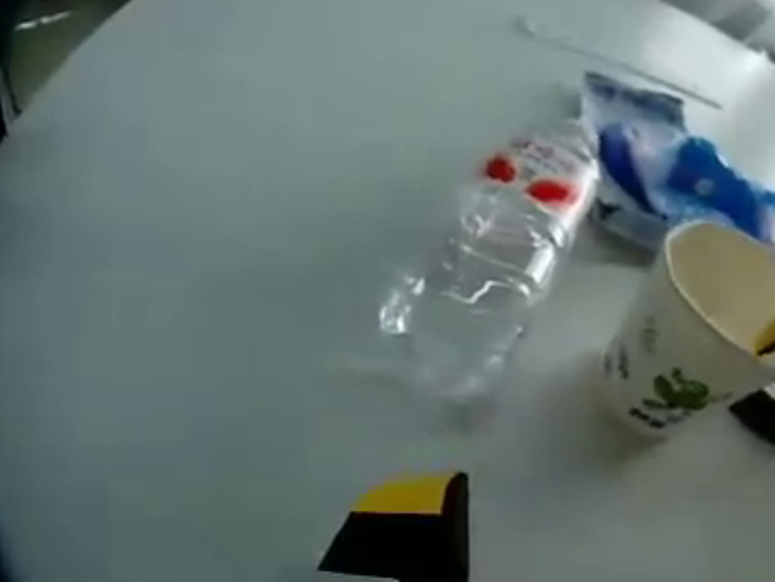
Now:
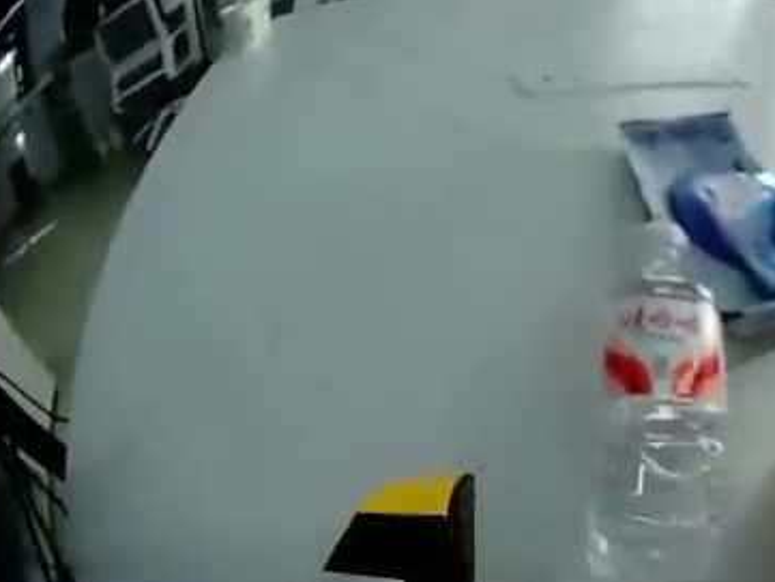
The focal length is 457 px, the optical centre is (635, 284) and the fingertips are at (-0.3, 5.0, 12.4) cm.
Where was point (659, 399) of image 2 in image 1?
[513, 190]
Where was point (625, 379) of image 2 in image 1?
[491, 171]
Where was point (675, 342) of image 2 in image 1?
[547, 168]
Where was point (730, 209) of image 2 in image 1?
[647, 146]
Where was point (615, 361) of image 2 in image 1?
[490, 162]
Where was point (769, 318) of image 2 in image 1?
[644, 230]
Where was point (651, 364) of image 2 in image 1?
[519, 169]
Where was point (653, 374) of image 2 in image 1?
[517, 174]
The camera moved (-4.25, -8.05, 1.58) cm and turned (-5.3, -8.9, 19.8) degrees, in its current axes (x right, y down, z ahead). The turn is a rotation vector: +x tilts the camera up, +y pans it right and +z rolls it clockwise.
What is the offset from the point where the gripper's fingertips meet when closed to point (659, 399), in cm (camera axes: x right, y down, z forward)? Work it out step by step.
In image 1: (513, 190)
Lens distortion: small
With the camera's turn undone = (513, 190) rotated by (5.3, 8.9, -19.8) degrees = (553, 184)
Shift in y = 184 - 399 = -215 px
Pixels from centre = 184 - 284 = -100 px
Depth = (focal length · move down - pixels from centre · move ahead) / shift = (457 · (-8.05) - (-100) · 1.58) / (-215) = (-3678.85 - (-158)) / (-215) = -3520.85 / (-215) = 16.4 cm
Right of the camera = (x - centre x) · depth / focal length = (659 - 635) · 16.4 / 457 = 0.9 cm
Down from the camera = (y - centre y) · depth / focal length = (399 - 284) · 16.4 / 457 = 4.1 cm
From the fingertips = (right, down, depth) - fingertips = (0.9, 4.1, 16.4) - (-0.3, 5.0, 12.4) = (1.2, -0.9, 4.0) cm
Between the fingers? no
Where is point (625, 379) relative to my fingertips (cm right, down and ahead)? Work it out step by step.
In image 1: (491, 171)
Lens distortion: small
With the camera's turn undone = (491, 171) rotated by (5.3, 8.9, -19.8) degrees = (527, 175)
Shift in y = 175 - 379 = -204 px
Pixels from centre = 175 - 284 = -109 px
Depth = (focal length · move down - pixels from centre · move ahead) / shift = (457 · (-8.05) - (-109) · 1.58) / (-204) = (-3678.85 - (-172.22)) / (-204) = -3506.63 / (-204) = 17.2 cm
Right of the camera = (x - centre x) · depth / focal length = (625 - 635) · 17.2 / 457 = -0.4 cm
Down from the camera = (y - centre y) · depth / focal length = (379 - 284) · 17.2 / 457 = 3.6 cm
From the fingertips = (right, down, depth) - fingertips = (-0.4, 3.6, 17.2) - (-0.3, 5.0, 12.4) = (-0.1, -1.4, 4.8) cm
Between the fingers? no
